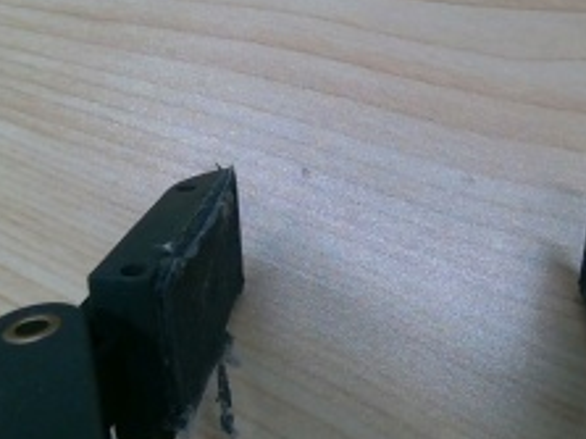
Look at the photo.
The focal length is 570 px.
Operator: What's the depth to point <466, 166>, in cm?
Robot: 11.0cm.
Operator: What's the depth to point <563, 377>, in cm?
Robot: 9.1cm.
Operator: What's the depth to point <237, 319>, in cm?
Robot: 10.3cm.
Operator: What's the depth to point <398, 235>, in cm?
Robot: 10.6cm.
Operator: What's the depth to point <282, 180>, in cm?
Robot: 11.4cm.
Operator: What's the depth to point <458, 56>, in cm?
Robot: 12.3cm.
